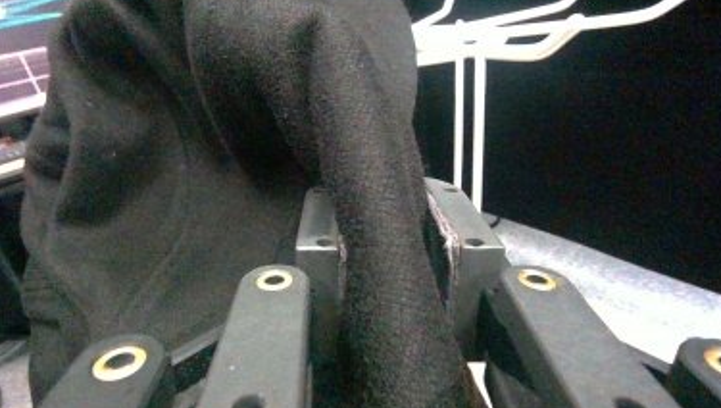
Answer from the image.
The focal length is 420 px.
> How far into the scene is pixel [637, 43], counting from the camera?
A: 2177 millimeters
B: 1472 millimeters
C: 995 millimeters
C: 995 millimeters
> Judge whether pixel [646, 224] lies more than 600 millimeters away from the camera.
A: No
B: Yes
B: Yes
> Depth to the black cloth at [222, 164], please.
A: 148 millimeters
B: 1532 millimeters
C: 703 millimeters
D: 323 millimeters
A: 148 millimeters
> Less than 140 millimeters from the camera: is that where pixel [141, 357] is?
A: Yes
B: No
A: Yes
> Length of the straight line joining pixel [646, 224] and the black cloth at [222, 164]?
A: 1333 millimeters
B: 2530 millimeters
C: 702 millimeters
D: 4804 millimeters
A: 1333 millimeters
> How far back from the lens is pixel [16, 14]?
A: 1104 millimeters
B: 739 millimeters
A: 1104 millimeters
